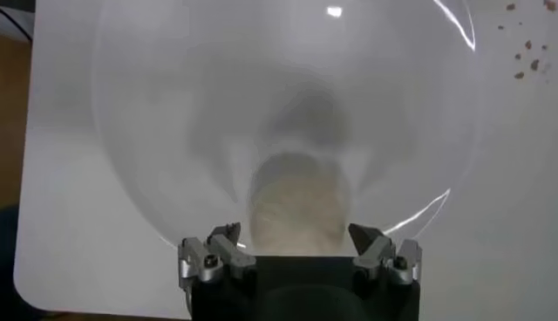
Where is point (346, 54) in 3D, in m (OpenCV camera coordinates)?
(0.057, -0.095, 0.252)

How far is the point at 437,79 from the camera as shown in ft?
0.847

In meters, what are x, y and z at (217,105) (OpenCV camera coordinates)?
(-0.056, -0.048, 0.245)

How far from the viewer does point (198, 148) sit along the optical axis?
0.810 ft

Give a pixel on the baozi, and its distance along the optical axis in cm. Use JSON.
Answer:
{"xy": [298, 208], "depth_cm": 25.1}

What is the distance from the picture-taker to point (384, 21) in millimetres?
250

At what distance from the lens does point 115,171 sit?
0.227 meters

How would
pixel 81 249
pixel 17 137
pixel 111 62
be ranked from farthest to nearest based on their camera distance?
pixel 17 137 > pixel 81 249 > pixel 111 62

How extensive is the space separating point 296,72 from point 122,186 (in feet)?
0.567

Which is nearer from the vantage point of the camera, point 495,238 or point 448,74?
point 448,74

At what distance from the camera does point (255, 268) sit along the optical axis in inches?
5.95

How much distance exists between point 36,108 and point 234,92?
0.161 metres

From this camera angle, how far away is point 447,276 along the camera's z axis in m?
0.292

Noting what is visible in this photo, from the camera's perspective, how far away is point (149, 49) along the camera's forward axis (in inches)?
8.97

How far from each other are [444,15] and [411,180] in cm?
14.9

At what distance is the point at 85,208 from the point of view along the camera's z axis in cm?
24.3

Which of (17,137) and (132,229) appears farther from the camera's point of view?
(17,137)

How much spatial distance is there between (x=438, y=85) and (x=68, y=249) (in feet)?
1.176
